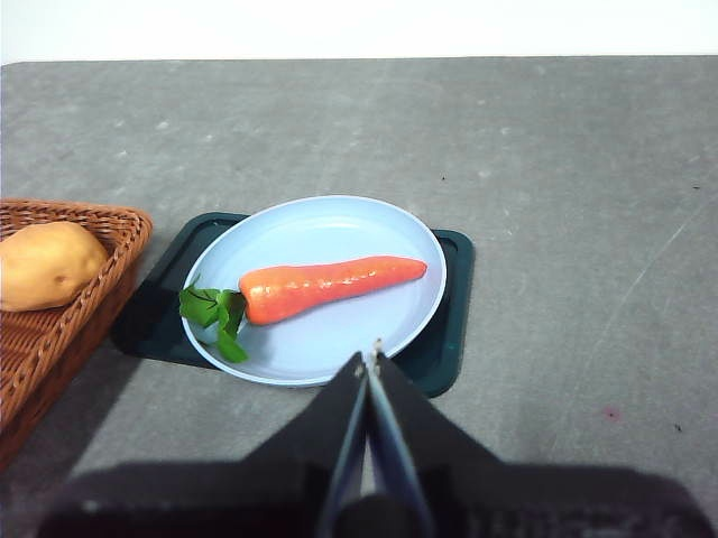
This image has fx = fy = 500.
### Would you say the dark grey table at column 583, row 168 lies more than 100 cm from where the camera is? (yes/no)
no

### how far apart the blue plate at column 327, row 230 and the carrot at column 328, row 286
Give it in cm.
around 9 cm

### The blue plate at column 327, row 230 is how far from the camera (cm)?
around 44 cm

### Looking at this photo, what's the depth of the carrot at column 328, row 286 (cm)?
around 37 cm

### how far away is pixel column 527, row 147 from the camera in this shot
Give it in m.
around 0.53 m

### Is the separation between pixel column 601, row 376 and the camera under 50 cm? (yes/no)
yes

